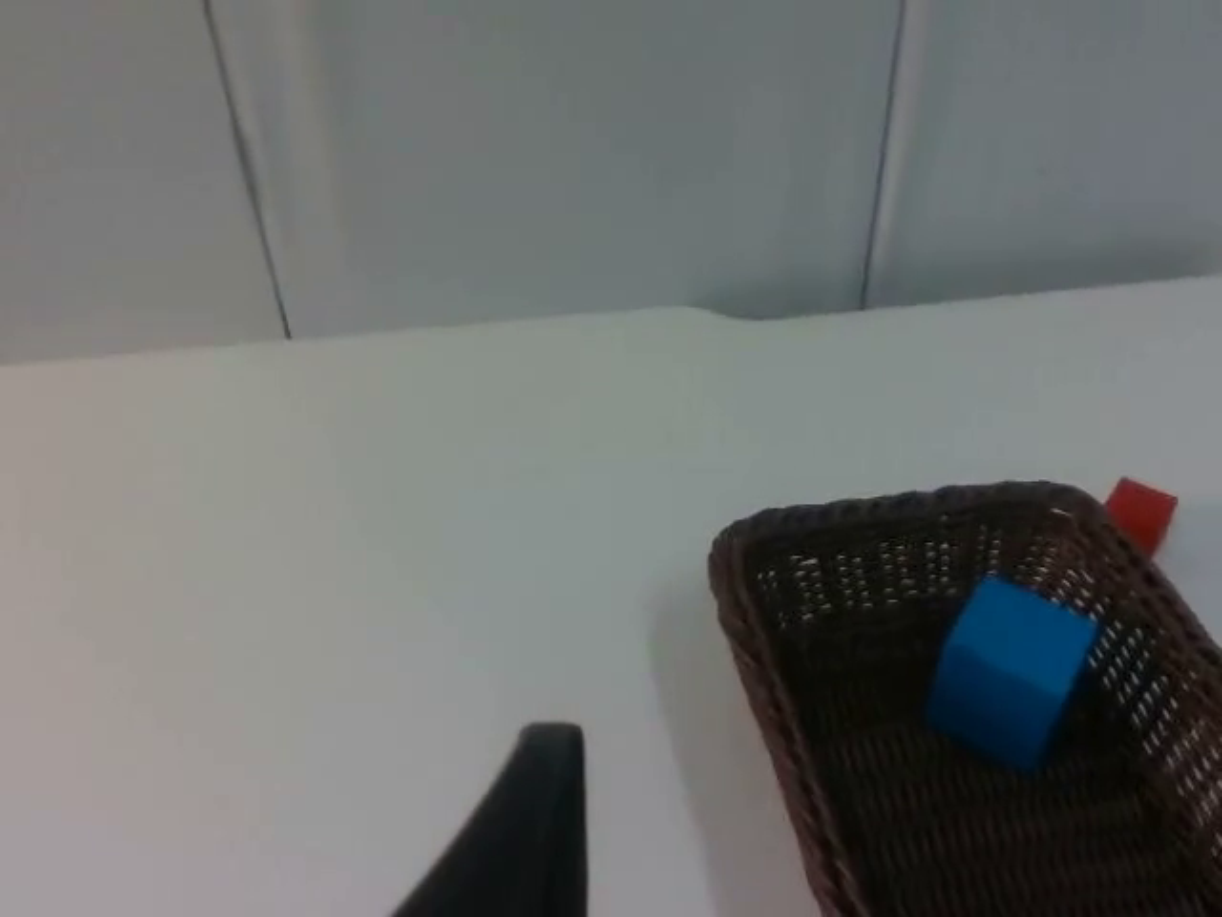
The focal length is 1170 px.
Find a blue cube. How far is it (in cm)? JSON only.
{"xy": [1007, 667], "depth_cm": 47.2}
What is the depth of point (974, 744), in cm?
50.6
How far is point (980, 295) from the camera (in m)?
0.857
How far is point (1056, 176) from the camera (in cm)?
80.3
